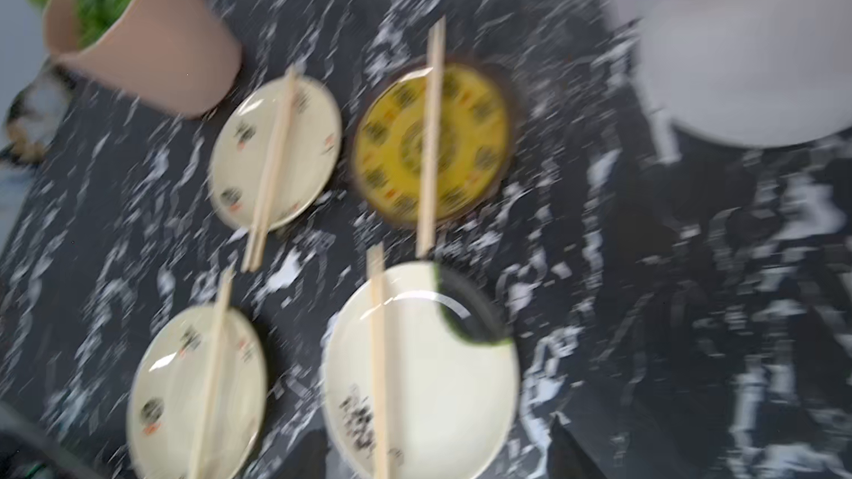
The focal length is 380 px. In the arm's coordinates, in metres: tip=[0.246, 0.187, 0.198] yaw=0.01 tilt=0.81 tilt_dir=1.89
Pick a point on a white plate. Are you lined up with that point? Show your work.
White plate: at (441, 394)
Going straight down, the gripper lands at: (522, 393)
Gap right in the picture ≈ -0.057 m
Gap up in the picture ≈ -0.002 m
Picture right, in the arm's axes = (cos(yaw), sin(yaw)) = (cos(0.01), sin(0.01)) = (1.000, 0.010)
Picture up, in the arm's axes = (-sin(yaw), cos(yaw)) = (-0.010, 1.000)
Move = gap right × picture right + gap up × picture up = -0.057 × (1.000, 0.010) + (-0.002) × (-0.010, 1.000) = (-0.057, -0.003) m
Target = tip + move = (0.246, 0.187) + (-0.057, -0.003) = (0.189, 0.184) m
Distance to move = √((-0.057)² + (-0.003)²) = 0.057 m
Lined up (within 0.02 m)? 0.057 ≥ 0.02, so no
